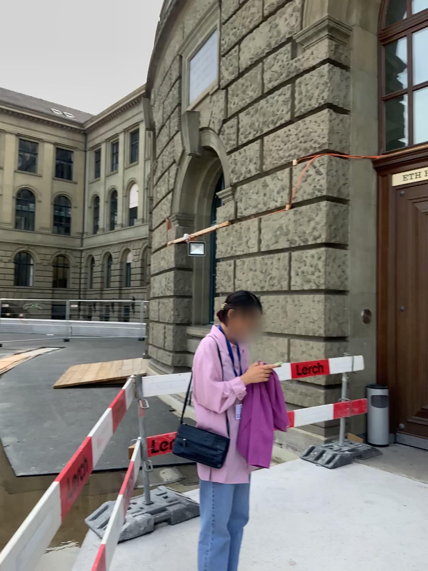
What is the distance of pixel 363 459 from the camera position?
4.64 m

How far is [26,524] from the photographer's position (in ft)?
4.26

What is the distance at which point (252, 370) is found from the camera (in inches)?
94.2

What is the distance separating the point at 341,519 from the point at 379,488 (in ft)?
2.42

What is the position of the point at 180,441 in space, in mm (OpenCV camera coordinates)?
(-167, 767, 2314)

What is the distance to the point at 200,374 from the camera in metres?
2.34

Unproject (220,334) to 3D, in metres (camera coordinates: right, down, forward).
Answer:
(0.03, 0.26, 2.45)

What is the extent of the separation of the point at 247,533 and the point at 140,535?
28.0 inches

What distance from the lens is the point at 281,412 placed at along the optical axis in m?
2.53

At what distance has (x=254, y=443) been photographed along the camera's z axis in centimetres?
235

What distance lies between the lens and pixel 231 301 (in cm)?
241

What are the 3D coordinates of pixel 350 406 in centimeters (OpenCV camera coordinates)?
(136, 123, 478)

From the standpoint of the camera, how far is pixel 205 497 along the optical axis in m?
2.37

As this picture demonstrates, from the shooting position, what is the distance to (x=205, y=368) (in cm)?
235
